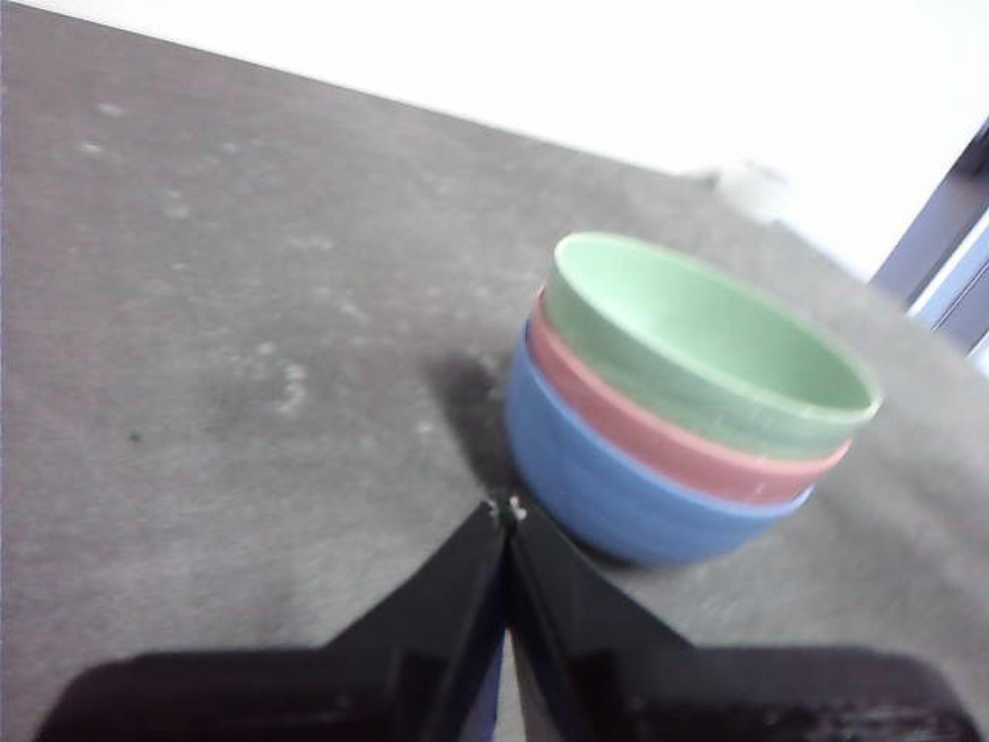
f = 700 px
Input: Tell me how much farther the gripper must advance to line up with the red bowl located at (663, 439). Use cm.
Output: Approximately 11.1 cm.
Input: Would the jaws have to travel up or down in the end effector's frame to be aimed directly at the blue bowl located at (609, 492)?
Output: Down.
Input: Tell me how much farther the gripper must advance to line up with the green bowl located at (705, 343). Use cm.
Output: Approximately 24.5 cm.
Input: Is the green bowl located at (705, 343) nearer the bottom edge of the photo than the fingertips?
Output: No.
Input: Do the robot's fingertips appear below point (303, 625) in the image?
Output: No.
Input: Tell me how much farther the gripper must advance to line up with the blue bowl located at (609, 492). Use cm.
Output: Approximately 12.8 cm.
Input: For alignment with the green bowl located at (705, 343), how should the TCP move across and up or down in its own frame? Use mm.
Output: Right by 107 mm; down by 47 mm.
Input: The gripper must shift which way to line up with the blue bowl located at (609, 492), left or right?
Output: Right.
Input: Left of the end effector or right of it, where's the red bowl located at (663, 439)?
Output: Right.
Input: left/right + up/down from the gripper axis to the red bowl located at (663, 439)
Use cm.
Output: Right by 5.6 cm; down by 3.9 cm.
